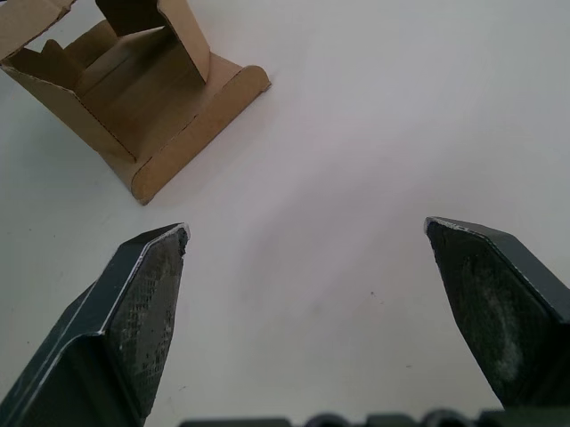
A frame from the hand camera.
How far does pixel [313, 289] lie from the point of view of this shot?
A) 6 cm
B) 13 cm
B) 13 cm
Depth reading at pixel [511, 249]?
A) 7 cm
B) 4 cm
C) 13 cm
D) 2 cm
A) 7 cm
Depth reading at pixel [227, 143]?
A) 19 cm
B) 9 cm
A) 19 cm
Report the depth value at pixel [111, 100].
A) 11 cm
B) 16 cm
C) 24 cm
C) 24 cm
